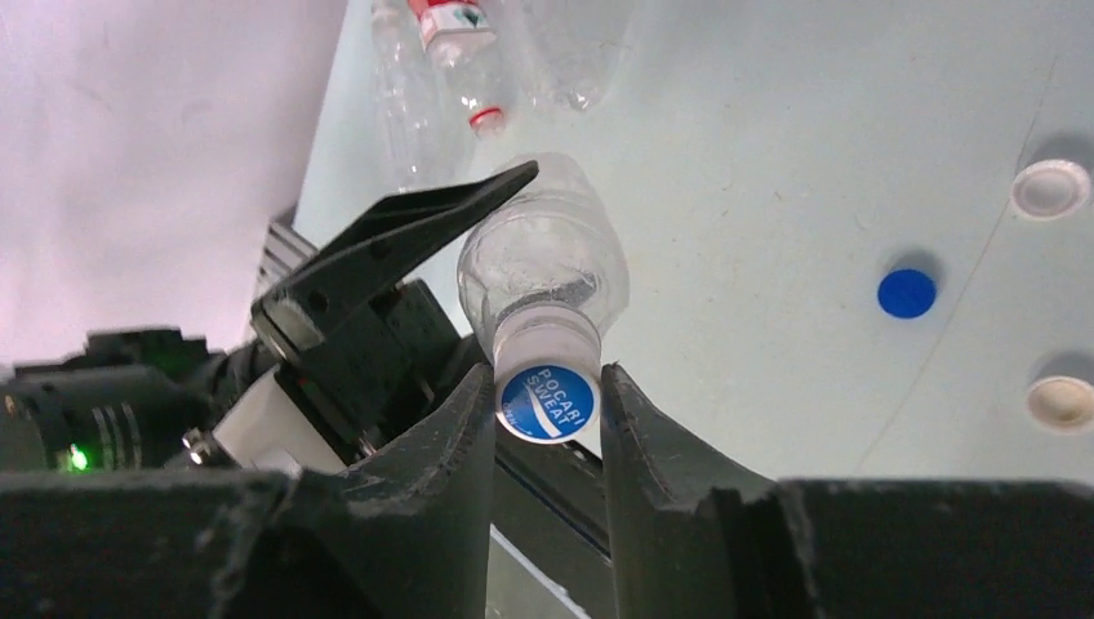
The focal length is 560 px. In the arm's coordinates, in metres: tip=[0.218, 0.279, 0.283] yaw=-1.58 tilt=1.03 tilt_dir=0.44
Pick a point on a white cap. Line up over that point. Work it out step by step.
White cap: at (1050, 190)
Where the gripper would land: (549, 376)
Error right in the picture ≈ 0.128 m
Error up in the picture ≈ 0.079 m
Picture right, in the arm's axes = (cos(yaw), sin(yaw)) = (cos(-1.58), sin(-1.58)) = (-0.009, -1.000)
Picture up, in the arm's axes = (-sin(yaw), cos(yaw)) = (1.000, -0.009)
Move = error right * picture right + error up * picture up = 0.128 * (-0.009, -1.000) + 0.079 * (1.000, -0.009) = (0.078, -0.129) m
New position = tip + move = (0.218, 0.279) + (0.078, -0.129) = (0.296, 0.150) m
Distance to move = sqrt(0.078^2 + (-0.129)^2) = 0.151 m
Lined up before the move (within 0.02 m)? 0.151 >= 0.02, so no
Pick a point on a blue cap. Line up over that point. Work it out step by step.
Blue cap: at (906, 290)
Where the gripper would land: (549, 376)
Error right in the picture ≈ 0.063 m
Error up in the picture ≈ 0.028 m
Picture right, in the arm's axes = (cos(yaw), sin(yaw)) = (cos(-1.58), sin(-1.58)) = (-0.009, -1.000)
Picture up, in the arm's axes = (-sin(yaw), cos(yaw)) = (1.000, -0.009)
Move = error right * picture right + error up * picture up = 0.063 * (-0.009, -1.000) + 0.028 * (1.000, -0.009) = (0.027, -0.063) m
New position = tip + move = (0.218, 0.279) + (0.027, -0.063) = (0.245, 0.216) m
Distance to move = sqrt(0.027^2 + (-0.063)^2) = 0.069 m
Lined up before the move (within 0.02 m)? 0.069 >= 0.02, so no
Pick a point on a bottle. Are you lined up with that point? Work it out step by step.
Bottle: at (461, 45)
Where the gripper would land: (549, 376)
Error right in the picture ≈ -0.267 m
Error up in the picture ≈ 0.255 m
Picture right, in the arm's axes = (cos(yaw), sin(yaw)) = (cos(-1.58), sin(-1.58)) = (-0.009, -1.000)
Picture up, in the arm's axes = (-sin(yaw), cos(yaw)) = (1.000, -0.009)
Move = error right * picture right + error up * picture up = -0.267 * (-0.009, -1.000) + 0.255 * (1.000, -0.009) = (0.257, 0.265) m
New position = tip + move = (0.218, 0.279) + (0.257, 0.265) = (0.475, 0.544) m
Distance to move = sqrt(0.257^2 + 0.265^2) = 0.369 m
Lined up (within 0.02 m)? 0.369 >= 0.02, so no
